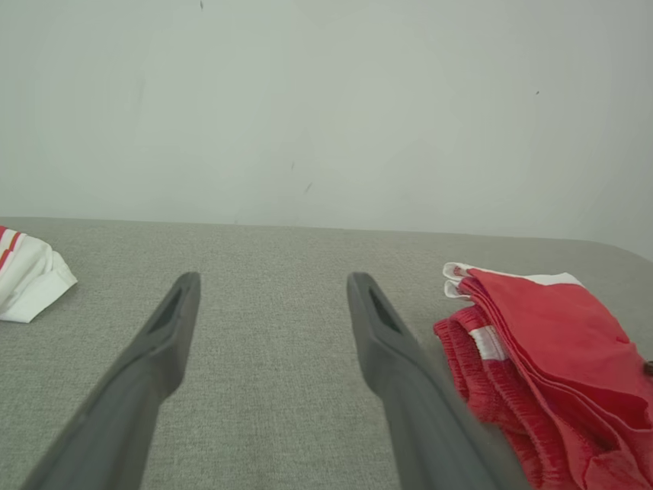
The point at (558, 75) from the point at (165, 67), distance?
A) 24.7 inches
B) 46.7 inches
A
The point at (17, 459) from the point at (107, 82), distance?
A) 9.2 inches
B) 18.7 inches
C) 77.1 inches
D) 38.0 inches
B
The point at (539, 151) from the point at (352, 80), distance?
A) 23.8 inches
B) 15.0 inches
B
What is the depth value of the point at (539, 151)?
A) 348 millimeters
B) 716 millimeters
B
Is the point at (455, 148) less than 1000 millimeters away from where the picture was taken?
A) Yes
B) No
A
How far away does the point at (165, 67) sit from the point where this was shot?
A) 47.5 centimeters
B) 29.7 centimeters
A
